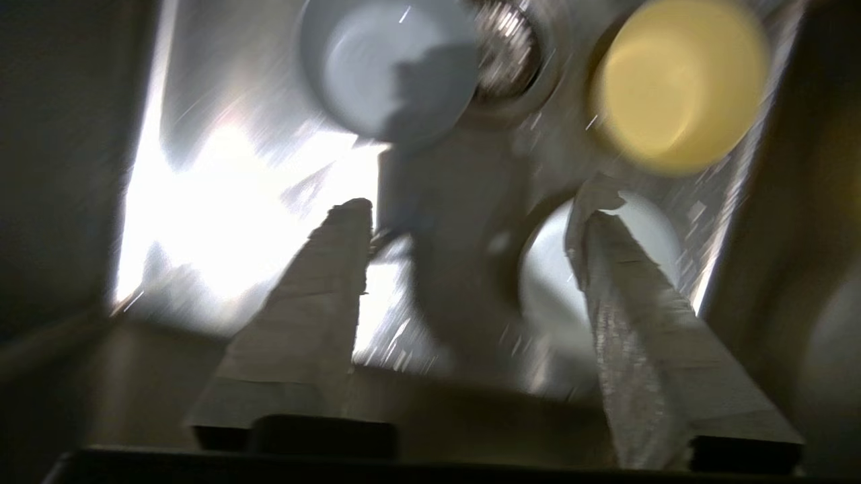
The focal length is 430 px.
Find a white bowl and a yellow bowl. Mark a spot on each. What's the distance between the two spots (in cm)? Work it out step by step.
White bowl: at (387, 49), depth ≈ 31.1 cm
Yellow bowl: at (683, 71), depth ≈ 33.0 cm
Difference in the image plane ≈ 22.5 cm
Depth difference = 33.0 - 31.1 = 1.9 cm
Total distance = √(difference in the image plane² + depth difference²) = √(22.5² + 1.9²) = 22.6 cm
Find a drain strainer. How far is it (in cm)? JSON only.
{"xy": [509, 49], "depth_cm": 32.7}
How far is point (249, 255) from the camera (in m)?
0.324
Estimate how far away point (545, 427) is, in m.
0.344
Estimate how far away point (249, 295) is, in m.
0.328
